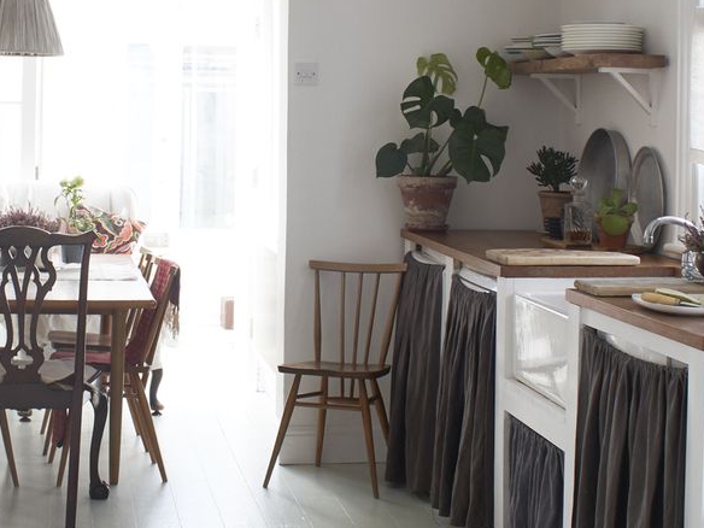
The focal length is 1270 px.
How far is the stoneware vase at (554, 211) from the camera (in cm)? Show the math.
Edges: (555, 189), (555, 240)
Physical size ≈ 19.2 cm
Apparent size = 240 - 189 = 51 px
Distance from the camera = focal length * physical size / apparent size = 1270 * 19.2 / 51 = 478.1 cm
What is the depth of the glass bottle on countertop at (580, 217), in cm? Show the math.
Edges: (578, 178), (578, 248)
Physical size ≈ 24.5 cm
Apparent size = 248 - 178 = 70 px
Distance from the camera = focal length * physical size / apparent size = 1270 * 24.5 / 70 = 444.5 cm
